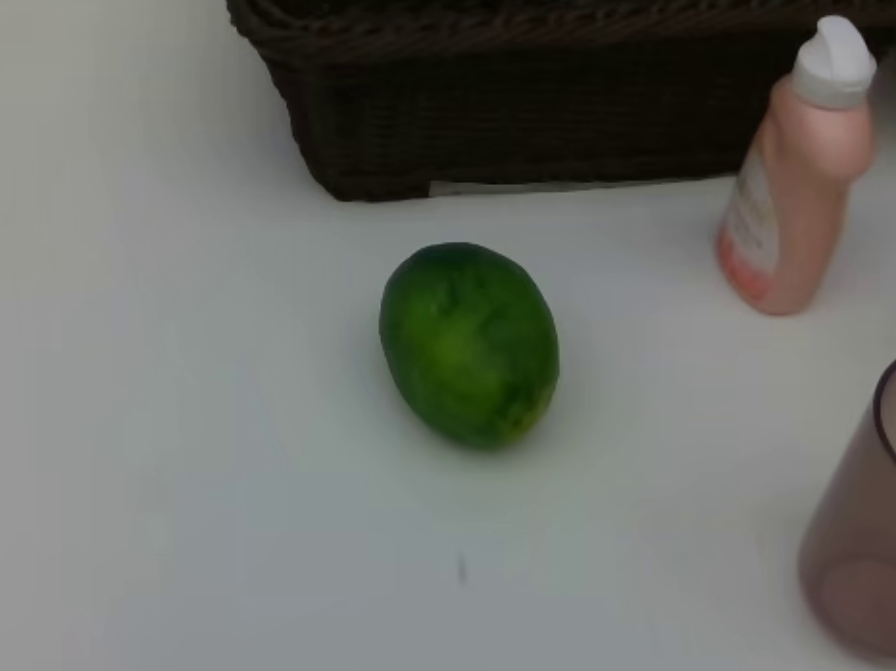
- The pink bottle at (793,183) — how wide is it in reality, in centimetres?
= 4
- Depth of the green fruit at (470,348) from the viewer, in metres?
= 0.42
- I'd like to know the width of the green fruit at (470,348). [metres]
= 0.06
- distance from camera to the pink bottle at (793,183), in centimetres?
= 44
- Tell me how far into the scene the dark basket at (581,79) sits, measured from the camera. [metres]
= 0.48
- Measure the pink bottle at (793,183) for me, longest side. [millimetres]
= 115
